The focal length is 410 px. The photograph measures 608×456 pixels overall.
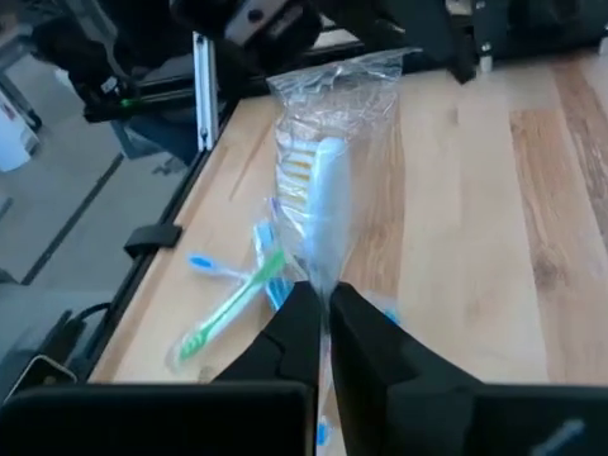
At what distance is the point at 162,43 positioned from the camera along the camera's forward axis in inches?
43.25

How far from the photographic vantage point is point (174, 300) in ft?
1.145

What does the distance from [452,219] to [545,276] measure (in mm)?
78

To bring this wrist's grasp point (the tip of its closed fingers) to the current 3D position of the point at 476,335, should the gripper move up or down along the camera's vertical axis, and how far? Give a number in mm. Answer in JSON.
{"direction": "down", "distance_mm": 49}

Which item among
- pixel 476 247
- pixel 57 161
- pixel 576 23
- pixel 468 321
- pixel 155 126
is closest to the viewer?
pixel 468 321

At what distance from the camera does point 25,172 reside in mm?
2567

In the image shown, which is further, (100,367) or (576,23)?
(576,23)

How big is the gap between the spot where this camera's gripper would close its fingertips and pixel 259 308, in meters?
0.220

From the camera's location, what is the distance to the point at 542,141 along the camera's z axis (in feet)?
1.189

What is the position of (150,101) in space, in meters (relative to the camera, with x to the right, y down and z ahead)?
(-0.239, -0.195, 0.624)

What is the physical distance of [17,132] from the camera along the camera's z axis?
2.622 m

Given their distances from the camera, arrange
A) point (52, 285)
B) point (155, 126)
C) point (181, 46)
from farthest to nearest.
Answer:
point (52, 285) → point (155, 126) → point (181, 46)

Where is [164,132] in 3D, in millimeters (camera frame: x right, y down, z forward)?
(-422, -287, 1217)

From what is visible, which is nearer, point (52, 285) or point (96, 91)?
point (96, 91)

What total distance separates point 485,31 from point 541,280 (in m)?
0.315

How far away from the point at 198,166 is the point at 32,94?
3796 millimetres

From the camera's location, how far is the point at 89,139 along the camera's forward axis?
2614 mm

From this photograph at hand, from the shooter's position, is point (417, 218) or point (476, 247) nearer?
point (476, 247)

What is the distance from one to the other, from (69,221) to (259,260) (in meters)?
2.046

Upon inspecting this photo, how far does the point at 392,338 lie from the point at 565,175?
0.324 metres

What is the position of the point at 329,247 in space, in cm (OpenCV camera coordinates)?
(0.6, 0.4, 9.2)

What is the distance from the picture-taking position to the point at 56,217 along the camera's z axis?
2.092 m

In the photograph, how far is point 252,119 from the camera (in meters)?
0.524

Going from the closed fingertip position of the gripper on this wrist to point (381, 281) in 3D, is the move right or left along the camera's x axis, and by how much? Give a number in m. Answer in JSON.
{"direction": "right", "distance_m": 0.052}

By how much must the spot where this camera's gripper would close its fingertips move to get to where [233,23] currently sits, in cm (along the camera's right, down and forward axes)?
(-3.4, -10.3, 5.9)

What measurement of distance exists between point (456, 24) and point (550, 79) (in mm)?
147

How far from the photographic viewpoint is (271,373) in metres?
0.061
